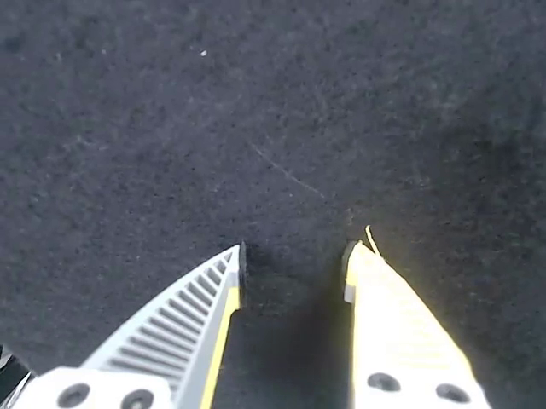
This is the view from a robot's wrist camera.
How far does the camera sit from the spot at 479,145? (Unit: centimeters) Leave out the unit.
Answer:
12.8
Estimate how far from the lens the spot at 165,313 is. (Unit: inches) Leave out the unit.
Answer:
3.8
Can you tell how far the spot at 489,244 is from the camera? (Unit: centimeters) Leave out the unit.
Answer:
13.8
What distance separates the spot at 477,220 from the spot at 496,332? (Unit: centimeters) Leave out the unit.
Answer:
4.8
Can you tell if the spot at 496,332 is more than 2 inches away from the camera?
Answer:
yes
